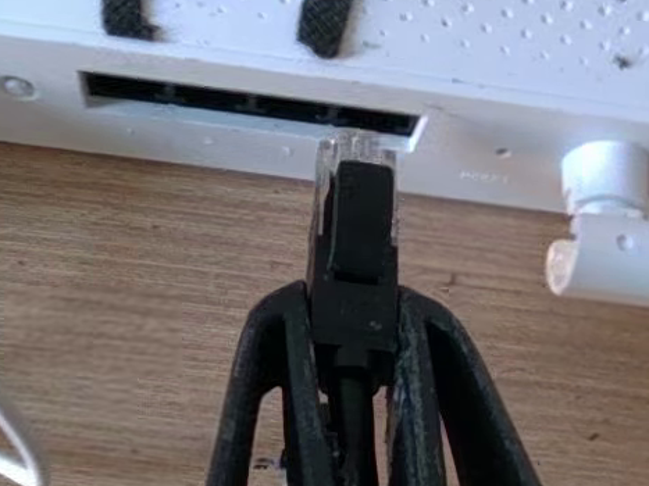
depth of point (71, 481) 14.8 cm
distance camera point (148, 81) 15.7 cm
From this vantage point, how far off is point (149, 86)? 15.8 cm
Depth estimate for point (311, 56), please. 14.5 cm
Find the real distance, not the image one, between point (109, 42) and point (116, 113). 1.8 cm
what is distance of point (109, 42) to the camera 14.3 cm
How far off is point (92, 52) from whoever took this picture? 14.3 cm
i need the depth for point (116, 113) 15.8 cm
